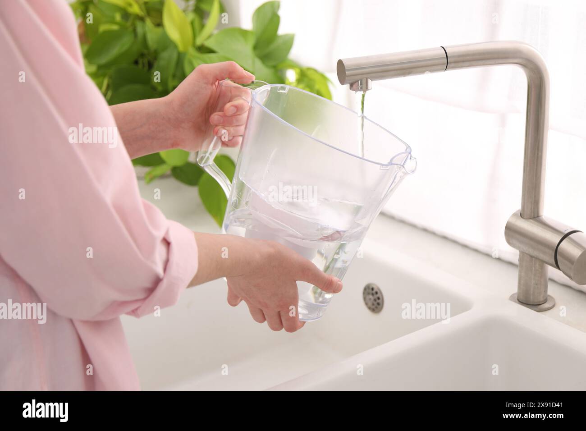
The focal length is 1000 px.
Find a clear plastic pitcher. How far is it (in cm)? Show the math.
Location: (306, 177)
Edges: (255, 88), (352, 257)
Apparent size = √((352 - 255)² + (257 - 88)²) = 195 px
Actual size ≈ 19.4 cm
Distance from the camera = focal length · actual size / apparent size = 1000 · 19.4 / 195 = 99.5 cm
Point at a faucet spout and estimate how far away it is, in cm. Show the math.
Location: (466, 61)
Edges: (340, 60), (545, 134)
Apparent size = √((545 - 340)² + (134 - 60)²) = 218 px
Actual size ≈ 23.5 cm
Distance from the camera = focal length · actual size / apparent size = 1000 · 23.5 / 218 = 107.8 cm
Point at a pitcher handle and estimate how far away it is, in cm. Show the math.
Location: (217, 140)
Edges: (211, 175), (234, 83)
Apparent size = √((234 - 211)² + (175 - 83)²) = 95 px
Actual size ≈ 10.7 cm
Distance from the camera = focal length · actual size / apparent size = 1000 · 10.7 / 95 = 112.6 cm
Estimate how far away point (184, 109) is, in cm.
116.7
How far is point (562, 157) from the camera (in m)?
1.25
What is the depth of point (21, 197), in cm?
82.8
